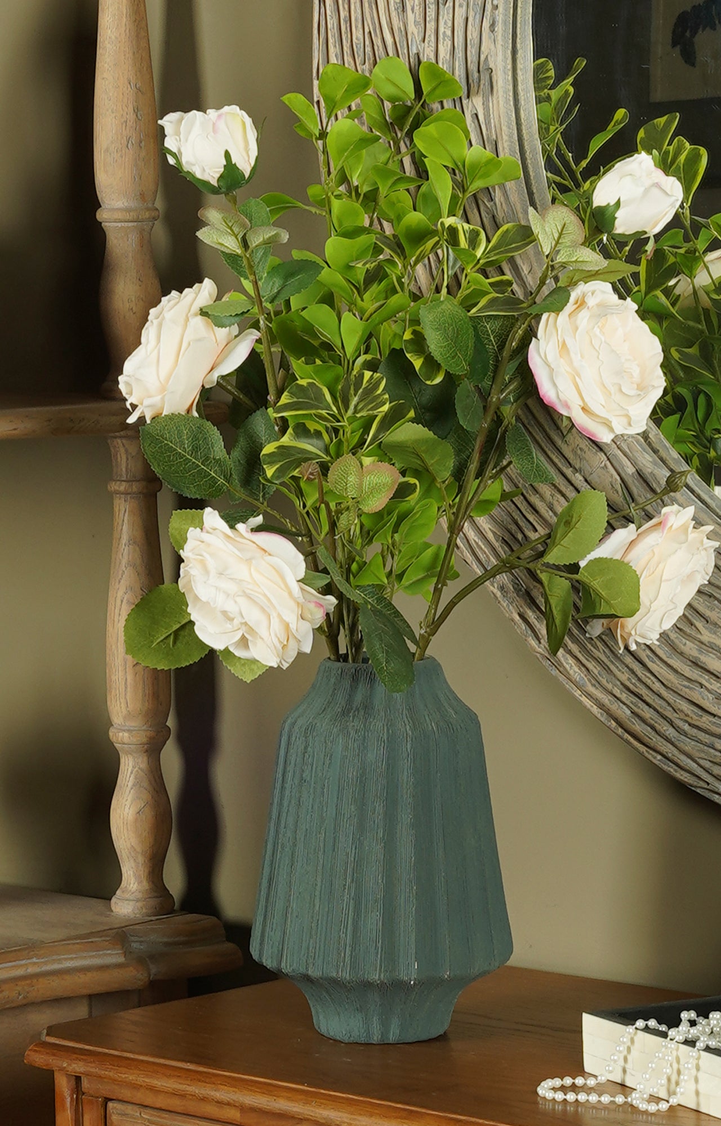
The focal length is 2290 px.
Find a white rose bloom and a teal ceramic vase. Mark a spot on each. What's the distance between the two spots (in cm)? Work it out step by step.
White rose bloom: pixel (598, 362), depth ≈ 152.2 cm
Teal ceramic vase: pixel (382, 854), depth ≈ 158.7 cm
Offset across the image ≈ 36.5 cm
Depth offset = 158.7 − 152.2 = 6.5 cm
Total distance = √(offset across the image² + depth offset²) = √(36.5² + 6.5²) = 37.1 cm
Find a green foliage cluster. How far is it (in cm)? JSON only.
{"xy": [385, 377], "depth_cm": 160.8}
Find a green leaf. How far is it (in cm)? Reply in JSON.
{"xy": [251, 455], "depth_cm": 162.9}
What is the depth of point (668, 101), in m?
1.705
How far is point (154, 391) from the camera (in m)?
1.604
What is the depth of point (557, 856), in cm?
187.5
